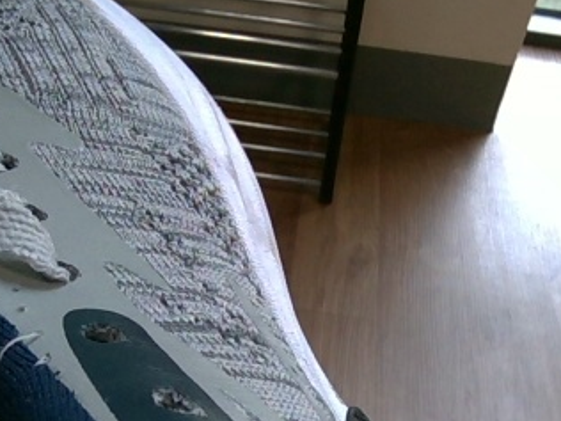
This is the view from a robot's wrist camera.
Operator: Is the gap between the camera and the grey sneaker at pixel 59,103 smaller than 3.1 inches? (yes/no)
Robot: no
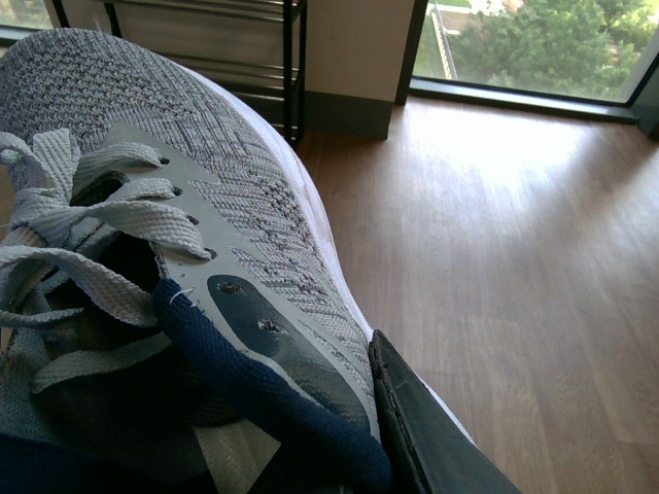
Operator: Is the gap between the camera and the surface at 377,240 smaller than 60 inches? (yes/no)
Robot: yes
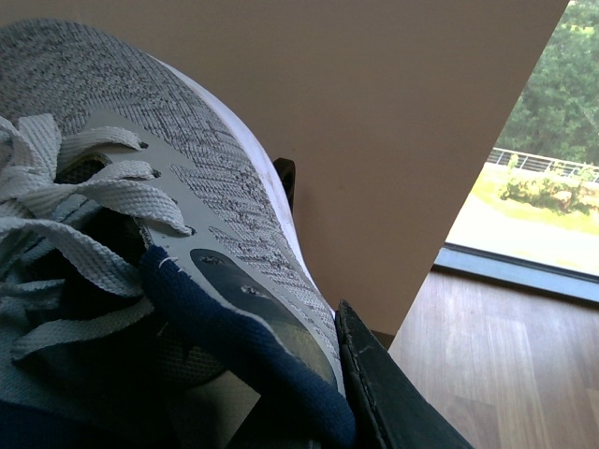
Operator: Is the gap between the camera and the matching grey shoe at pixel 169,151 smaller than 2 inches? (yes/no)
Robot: no
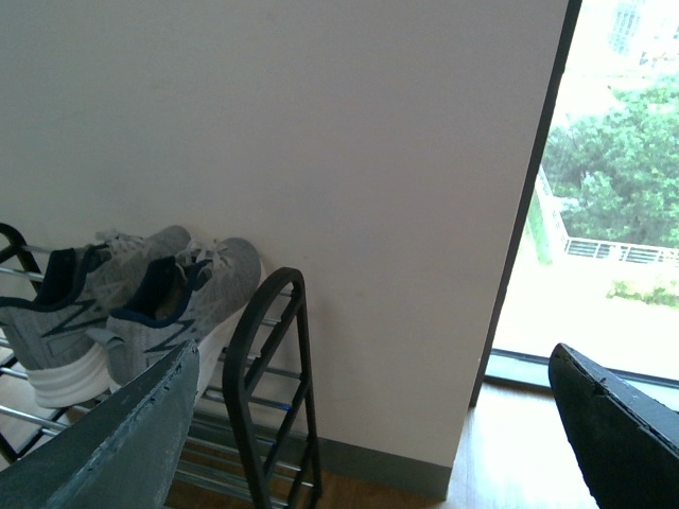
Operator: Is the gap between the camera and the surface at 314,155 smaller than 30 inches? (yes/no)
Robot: yes
